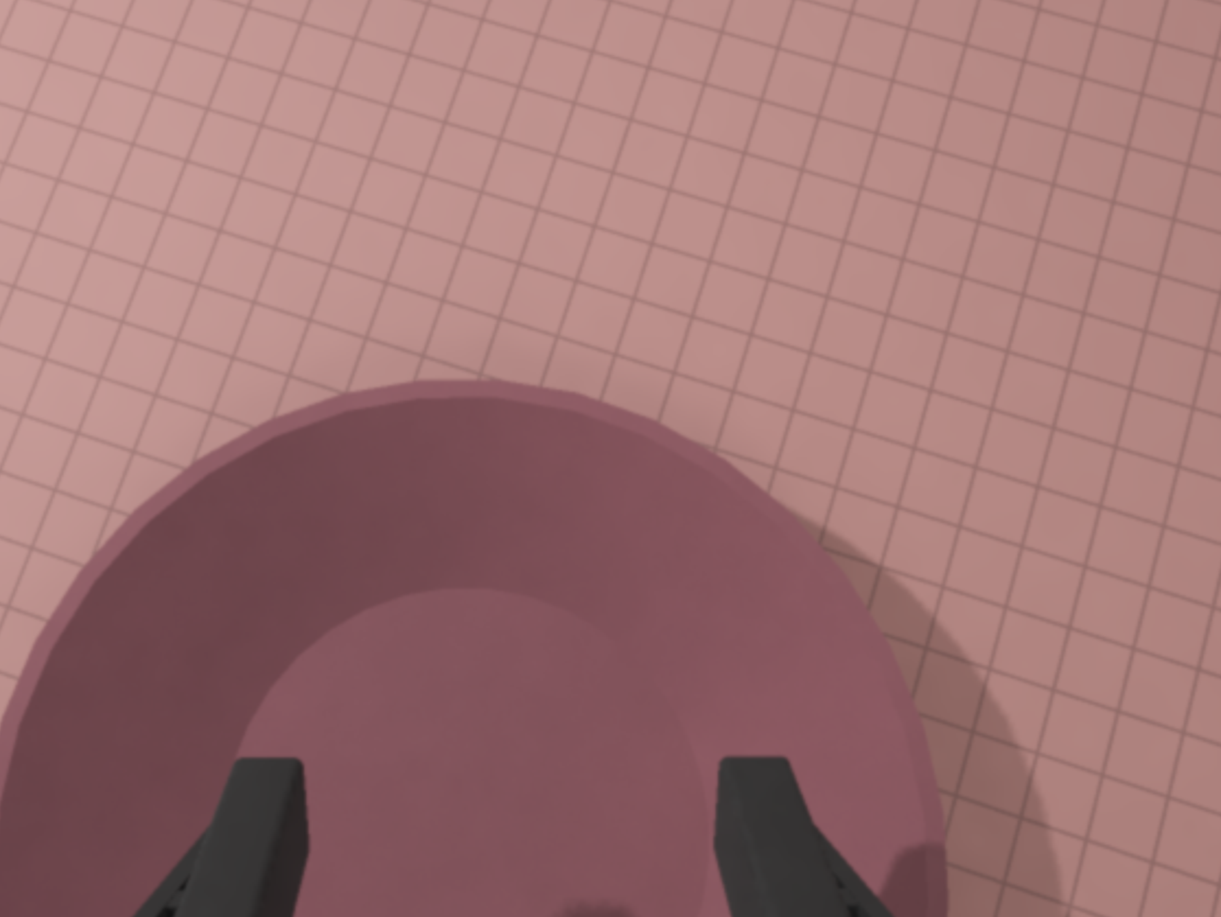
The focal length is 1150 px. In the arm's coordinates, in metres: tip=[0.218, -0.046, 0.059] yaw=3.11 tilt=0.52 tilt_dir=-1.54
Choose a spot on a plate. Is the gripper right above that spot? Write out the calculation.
Plate: at (454, 727)
Where the gripper would land: (518, 774)
Gap right in the image ≈ -0.011 m
Gap up in the image ≈ 0.008 m
Image right, in the arm's axes = (cos(yaw), sin(yaw)) = (cos(3.11), sin(3.11)) = (-1.000, 0.032)
Image up, in the arm's axes = (-sin(yaw), cos(yaw)) = (-0.032, -1.000)
Move = gap right · image right + gap up · image up = -0.011 · (-1.000, 0.032) + 0.008 · (-0.032, -1.000) = (0.011, -0.008) m
Goal = tip + move = (0.218, -0.046) + (0.011, -0.008) = (0.229, -0.054) m
Length of the move = √(0.011² + (-0.008)²) = 0.014 m
Lined up (within 0.02 m)? 0.014 < 0.02, so yes
